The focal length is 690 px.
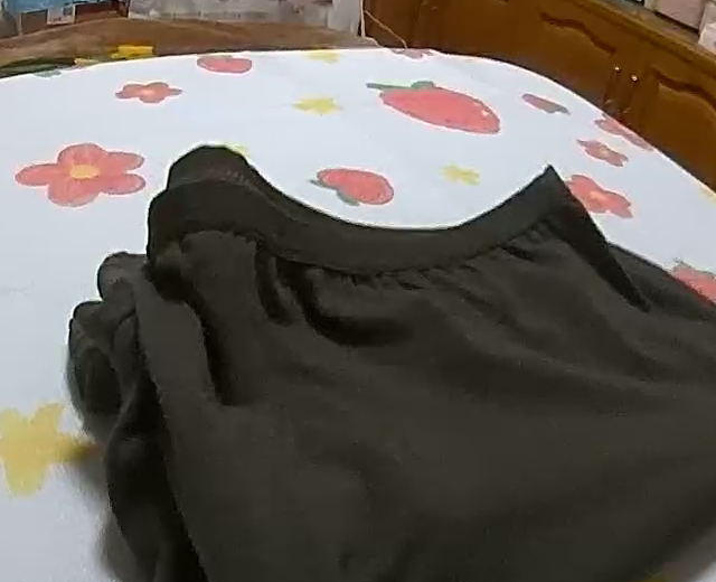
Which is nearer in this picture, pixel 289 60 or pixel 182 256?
pixel 182 256

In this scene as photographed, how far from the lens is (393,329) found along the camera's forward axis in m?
0.173

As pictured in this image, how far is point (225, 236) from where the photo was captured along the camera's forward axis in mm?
146

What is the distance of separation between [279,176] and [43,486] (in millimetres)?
180

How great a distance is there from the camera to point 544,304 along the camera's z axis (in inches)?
8.10

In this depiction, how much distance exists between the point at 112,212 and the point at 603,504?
0.641ft

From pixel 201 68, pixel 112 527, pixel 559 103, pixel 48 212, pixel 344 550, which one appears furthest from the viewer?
pixel 559 103

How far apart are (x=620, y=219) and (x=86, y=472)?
28.8cm

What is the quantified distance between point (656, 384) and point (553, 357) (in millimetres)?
35

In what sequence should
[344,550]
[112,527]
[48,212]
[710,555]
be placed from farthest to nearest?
1. [48,212]
2. [710,555]
3. [112,527]
4. [344,550]

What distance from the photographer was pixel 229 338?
0.454ft

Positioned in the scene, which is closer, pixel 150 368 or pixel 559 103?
pixel 150 368

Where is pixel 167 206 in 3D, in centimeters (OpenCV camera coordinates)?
(-4.0, -1.9, 14.6)

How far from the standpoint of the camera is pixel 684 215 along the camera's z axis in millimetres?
379

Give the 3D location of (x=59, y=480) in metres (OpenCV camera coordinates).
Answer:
(-0.071, 0.043, 0.148)

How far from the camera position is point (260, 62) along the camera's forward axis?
0.419 m

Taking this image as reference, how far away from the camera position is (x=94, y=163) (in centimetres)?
27.8

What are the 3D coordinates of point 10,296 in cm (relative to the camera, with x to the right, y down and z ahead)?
(-10.8, -0.3, 19.9)

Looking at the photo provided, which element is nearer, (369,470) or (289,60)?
(369,470)

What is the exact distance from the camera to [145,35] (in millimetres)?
1256

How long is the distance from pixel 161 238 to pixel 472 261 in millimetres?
104

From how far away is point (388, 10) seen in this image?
2.164 metres

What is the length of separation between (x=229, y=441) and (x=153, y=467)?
0.060 feet
